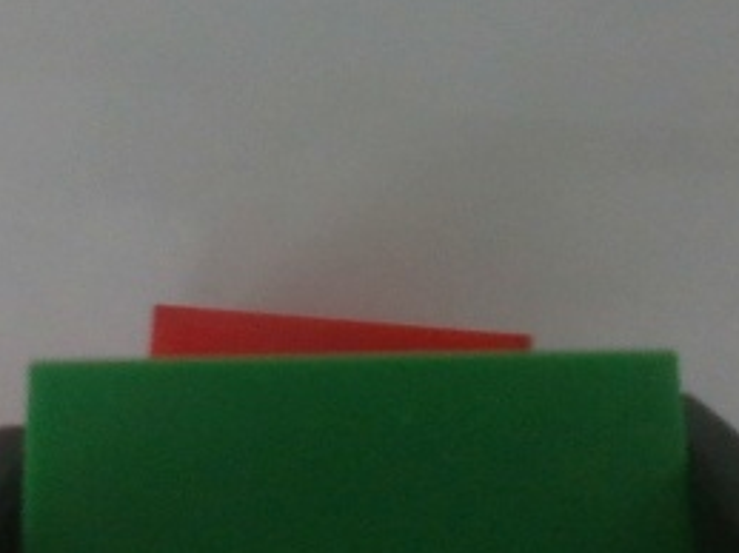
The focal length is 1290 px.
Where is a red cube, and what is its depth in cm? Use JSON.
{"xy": [338, 334], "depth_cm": 21.3}
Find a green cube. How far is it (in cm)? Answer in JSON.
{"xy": [352, 523], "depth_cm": 10.0}
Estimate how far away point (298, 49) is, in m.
0.233
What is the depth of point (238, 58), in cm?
23.2
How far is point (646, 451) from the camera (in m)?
0.104
